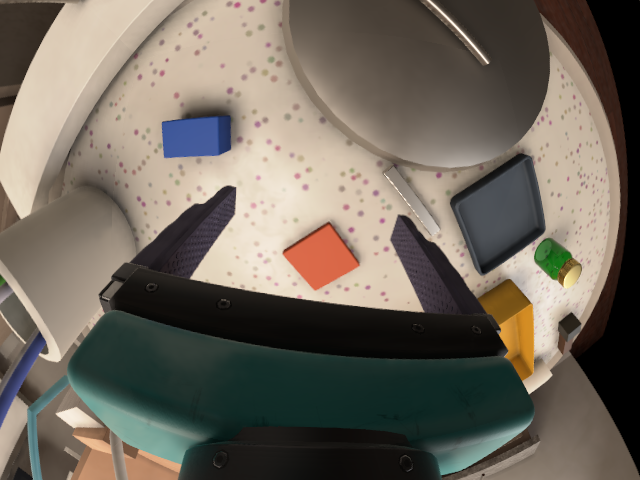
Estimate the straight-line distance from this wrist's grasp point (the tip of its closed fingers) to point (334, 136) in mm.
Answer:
145

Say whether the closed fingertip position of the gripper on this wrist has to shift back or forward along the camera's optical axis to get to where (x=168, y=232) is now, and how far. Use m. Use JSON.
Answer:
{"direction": "back", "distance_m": 0.090}

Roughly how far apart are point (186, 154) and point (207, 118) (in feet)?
0.162

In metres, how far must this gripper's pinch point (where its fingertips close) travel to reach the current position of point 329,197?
0.139

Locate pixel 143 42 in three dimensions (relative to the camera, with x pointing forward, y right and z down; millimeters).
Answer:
(232, -239, -268)

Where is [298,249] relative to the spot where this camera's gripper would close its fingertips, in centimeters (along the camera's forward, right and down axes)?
(15.5, -2.6, 3.4)

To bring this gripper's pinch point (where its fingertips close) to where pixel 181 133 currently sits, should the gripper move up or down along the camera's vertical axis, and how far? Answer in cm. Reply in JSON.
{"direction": "up", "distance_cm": 10.0}

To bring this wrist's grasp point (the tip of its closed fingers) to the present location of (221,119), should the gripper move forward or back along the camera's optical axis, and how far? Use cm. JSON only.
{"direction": "forward", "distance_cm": 5.4}

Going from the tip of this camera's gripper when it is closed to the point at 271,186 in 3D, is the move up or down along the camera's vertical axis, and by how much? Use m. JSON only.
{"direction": "up", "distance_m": 0.048}

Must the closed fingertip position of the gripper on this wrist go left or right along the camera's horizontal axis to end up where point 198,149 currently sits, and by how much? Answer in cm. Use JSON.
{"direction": "left", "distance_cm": 13.4}

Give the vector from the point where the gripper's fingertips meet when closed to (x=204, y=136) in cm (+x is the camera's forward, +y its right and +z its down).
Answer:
(5.3, -12.5, -9.4)

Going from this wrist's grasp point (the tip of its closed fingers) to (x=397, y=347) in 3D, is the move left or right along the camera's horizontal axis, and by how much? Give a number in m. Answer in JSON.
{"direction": "right", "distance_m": 0.024}

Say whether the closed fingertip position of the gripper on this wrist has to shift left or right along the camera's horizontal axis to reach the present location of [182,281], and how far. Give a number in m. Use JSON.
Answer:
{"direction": "left", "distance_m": 0.040}

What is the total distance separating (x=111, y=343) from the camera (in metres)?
0.047

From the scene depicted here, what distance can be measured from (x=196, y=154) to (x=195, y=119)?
40 mm

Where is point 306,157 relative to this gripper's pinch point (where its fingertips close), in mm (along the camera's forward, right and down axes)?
(110, -14, -81)

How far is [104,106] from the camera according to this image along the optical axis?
0.267 metres

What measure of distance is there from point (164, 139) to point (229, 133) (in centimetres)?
8.1

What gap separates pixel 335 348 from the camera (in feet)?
0.211

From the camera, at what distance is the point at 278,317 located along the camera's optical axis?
71 millimetres
